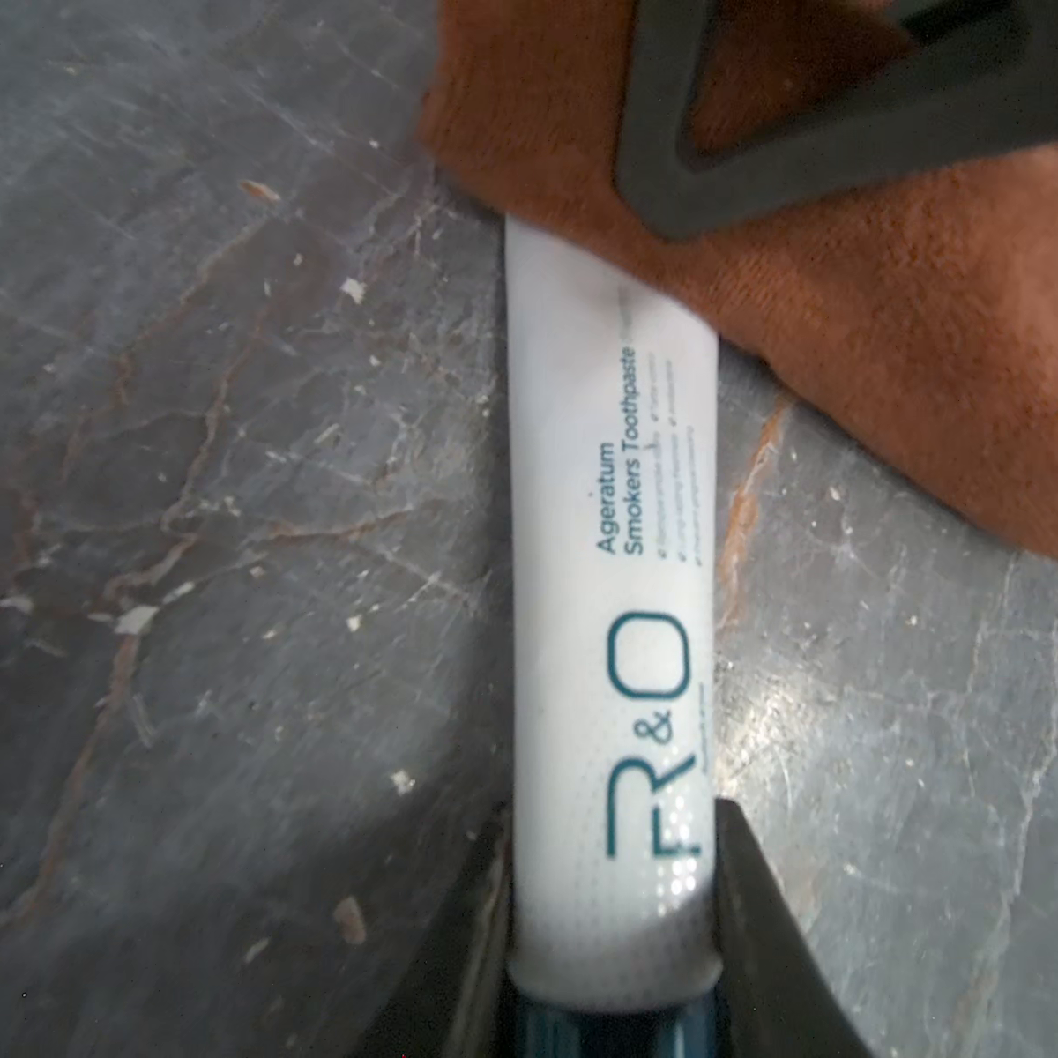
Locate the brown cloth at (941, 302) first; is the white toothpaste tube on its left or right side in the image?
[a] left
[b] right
[a]
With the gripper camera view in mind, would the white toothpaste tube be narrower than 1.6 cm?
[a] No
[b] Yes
[a]
